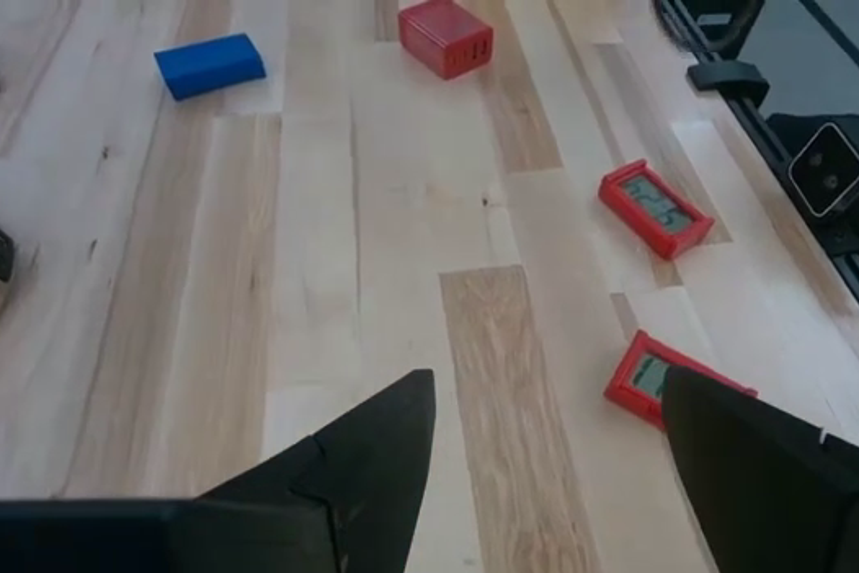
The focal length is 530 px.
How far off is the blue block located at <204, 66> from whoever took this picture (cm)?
~35.1 centimeters
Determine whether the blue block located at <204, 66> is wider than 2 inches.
No
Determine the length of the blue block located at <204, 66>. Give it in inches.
~2.4 inches
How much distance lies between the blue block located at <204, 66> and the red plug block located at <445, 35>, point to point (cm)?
~16.3 centimeters
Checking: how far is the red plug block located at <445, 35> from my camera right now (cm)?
~37.4 centimeters
